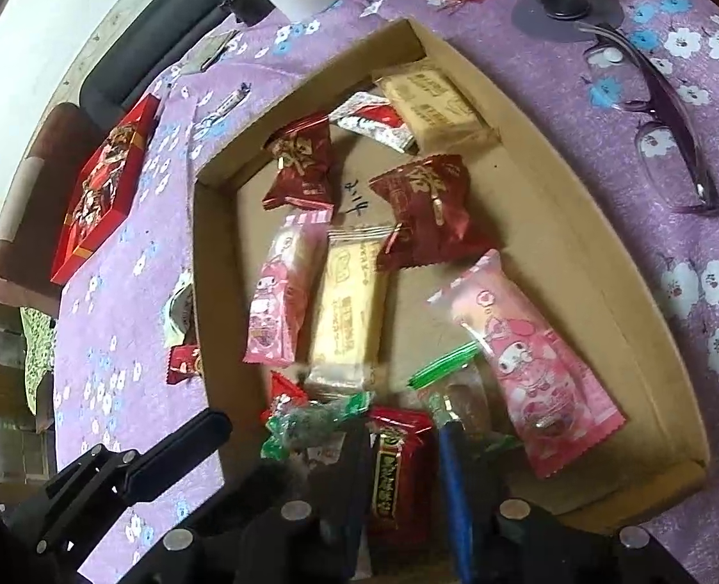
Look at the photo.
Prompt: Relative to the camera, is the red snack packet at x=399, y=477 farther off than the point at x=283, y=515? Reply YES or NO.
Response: YES.

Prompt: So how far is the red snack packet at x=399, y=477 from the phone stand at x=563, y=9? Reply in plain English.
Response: The actual distance between the red snack packet at x=399, y=477 and the phone stand at x=563, y=9 is close to 307 millimeters.

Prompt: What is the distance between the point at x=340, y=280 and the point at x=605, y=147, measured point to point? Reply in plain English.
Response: The point at x=340, y=280 and the point at x=605, y=147 sit about 156 millimeters from each other.

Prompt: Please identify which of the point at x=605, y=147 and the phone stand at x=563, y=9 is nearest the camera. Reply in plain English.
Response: Out of the point at x=605, y=147 and the phone stand at x=563, y=9, closest to the camera is the point at x=605, y=147.

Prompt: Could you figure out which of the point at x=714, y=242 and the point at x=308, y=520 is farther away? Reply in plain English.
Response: Comparing the point at x=714, y=242 with the point at x=308, y=520, the object at greater depth is the point at x=714, y=242.

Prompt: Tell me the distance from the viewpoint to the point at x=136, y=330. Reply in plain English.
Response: Measured from the camera, the point at x=136, y=330 is 355 millimeters away.

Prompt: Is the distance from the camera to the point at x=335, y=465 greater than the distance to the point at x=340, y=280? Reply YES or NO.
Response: NO.

